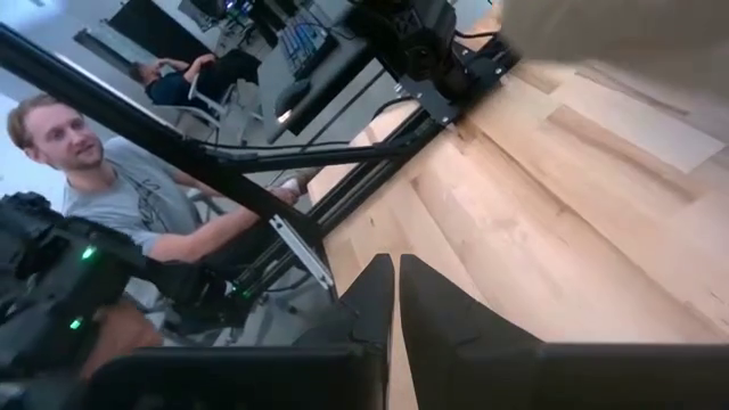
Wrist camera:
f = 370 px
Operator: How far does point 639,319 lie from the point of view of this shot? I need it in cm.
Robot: The camera is 32.3 centimetres from point 639,319.
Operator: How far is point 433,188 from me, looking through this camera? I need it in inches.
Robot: About 22.4 inches from the camera.
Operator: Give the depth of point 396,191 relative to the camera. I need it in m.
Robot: Close to 0.622 metres.
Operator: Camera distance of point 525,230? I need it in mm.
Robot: 435 millimetres.
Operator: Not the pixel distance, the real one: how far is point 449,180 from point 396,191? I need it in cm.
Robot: Just about 10.0 centimetres.
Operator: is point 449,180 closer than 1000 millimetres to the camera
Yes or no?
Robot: Yes
